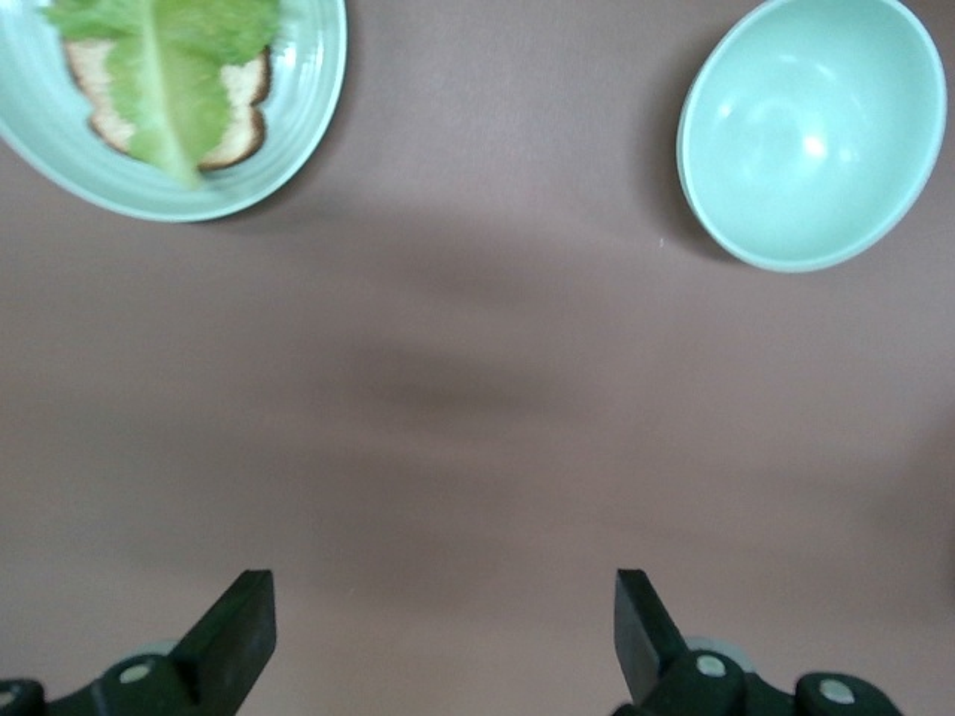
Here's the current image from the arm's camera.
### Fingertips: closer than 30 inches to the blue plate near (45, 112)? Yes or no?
Yes.

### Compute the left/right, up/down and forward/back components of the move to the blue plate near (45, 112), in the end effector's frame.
Left 8.9 inches, up 7.3 inches and forward 6.4 inches.

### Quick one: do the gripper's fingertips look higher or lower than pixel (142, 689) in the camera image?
Higher.

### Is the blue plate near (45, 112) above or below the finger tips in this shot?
Above.

